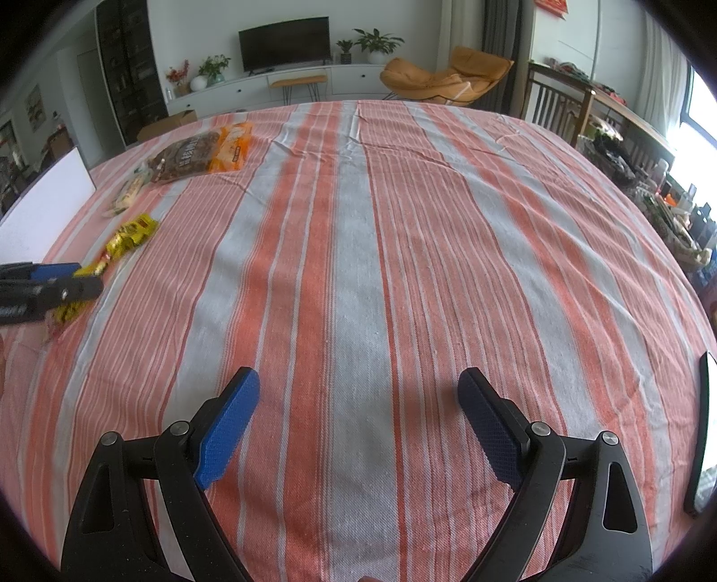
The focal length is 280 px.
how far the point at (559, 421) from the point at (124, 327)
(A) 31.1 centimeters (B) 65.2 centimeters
(A)
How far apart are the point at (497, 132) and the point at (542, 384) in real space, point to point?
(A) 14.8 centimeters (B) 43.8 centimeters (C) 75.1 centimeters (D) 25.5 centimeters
(B)
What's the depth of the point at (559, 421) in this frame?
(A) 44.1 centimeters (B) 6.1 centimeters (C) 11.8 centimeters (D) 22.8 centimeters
(C)
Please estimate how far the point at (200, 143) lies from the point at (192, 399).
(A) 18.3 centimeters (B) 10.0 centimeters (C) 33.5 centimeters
(C)
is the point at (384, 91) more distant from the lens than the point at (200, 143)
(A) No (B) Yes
(B)
